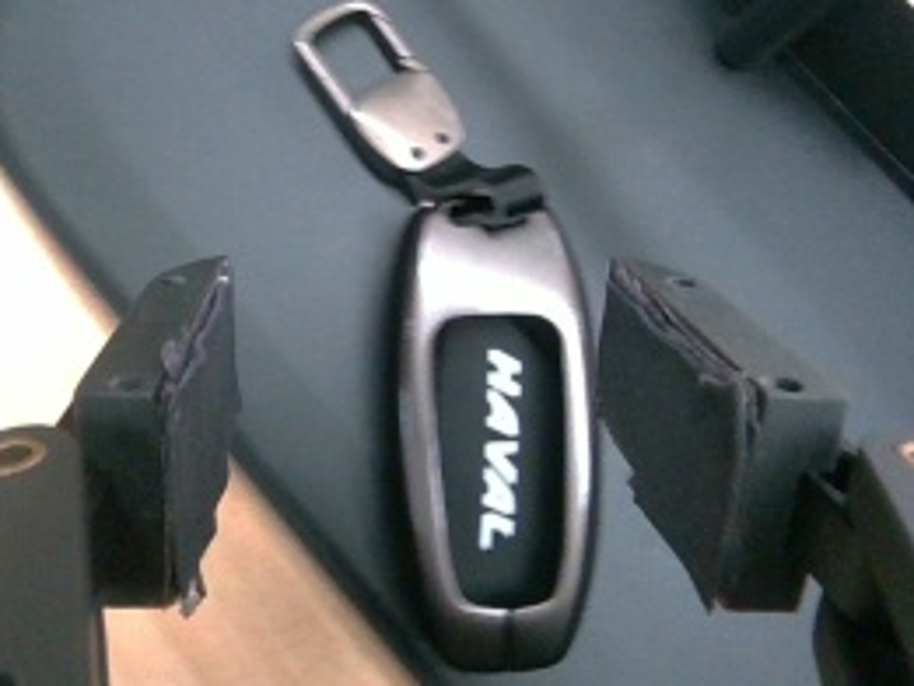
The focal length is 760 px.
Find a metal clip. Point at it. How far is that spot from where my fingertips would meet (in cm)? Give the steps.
Where the fingertips would meet: at (412, 316), depth: about 11.2 cm
Metal clip: at (400, 120), depth: about 16.8 cm
Forward = object depth - fingertip depth = 16.8 - 11.2 = 5.6 cm
Right of the fingertips: about 0.2 cm
Down from the fingertips: about -4.0 cm
Total distance = sqrt(forward^2 + right^2 + down^2) = sqrt(5.6^2 + 0.2^2 + (-4.0)^2) = 6.9 cm
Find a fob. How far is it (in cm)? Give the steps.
Pixel: (499, 432)
Opposite edges: (397, 346), (581, 303)
Size in pixels = sqrt((581 - 397)^2 + (346 - 303)^2) = 189 px
Real size: about 3.6 cm
Distance from the camera = focal length * real size / size in pixels = 760 * 3.6 / 189 = 14.5 cm
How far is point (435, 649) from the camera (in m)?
0.143
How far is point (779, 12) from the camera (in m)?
0.158
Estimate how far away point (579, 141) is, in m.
0.170
